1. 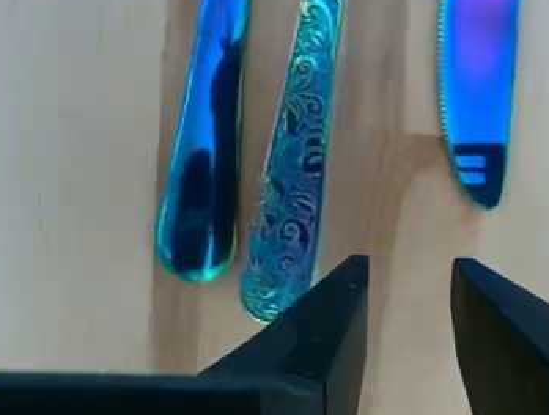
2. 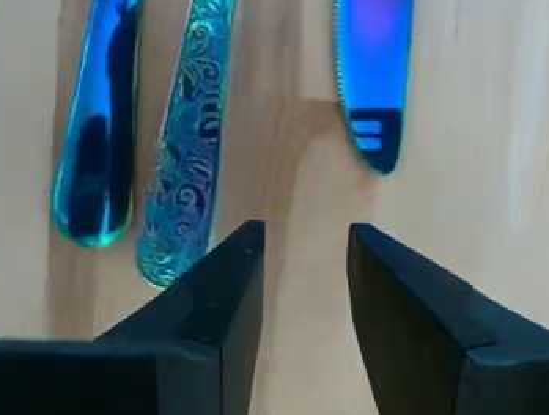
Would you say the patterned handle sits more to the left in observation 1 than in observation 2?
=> no
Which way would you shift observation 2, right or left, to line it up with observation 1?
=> right
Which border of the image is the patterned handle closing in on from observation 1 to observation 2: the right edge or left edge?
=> left edge
